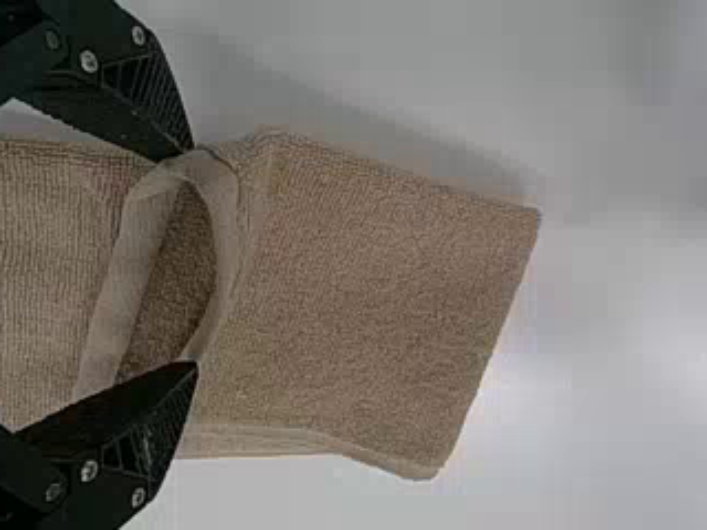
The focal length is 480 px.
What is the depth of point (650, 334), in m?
0.33
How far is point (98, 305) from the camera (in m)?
0.21
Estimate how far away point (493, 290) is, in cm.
25.5
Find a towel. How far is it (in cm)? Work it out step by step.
Position in the image: (299, 268)
Endpoints: (92, 253), (480, 375)
Span in the image = √((480 − 92)² + (375 − 253)²) = 407 px
Real span ≈ 20.2 cm
Distance = focal length × real span / span in the image = 480 × 20.2 / 407 = 23.8 cm
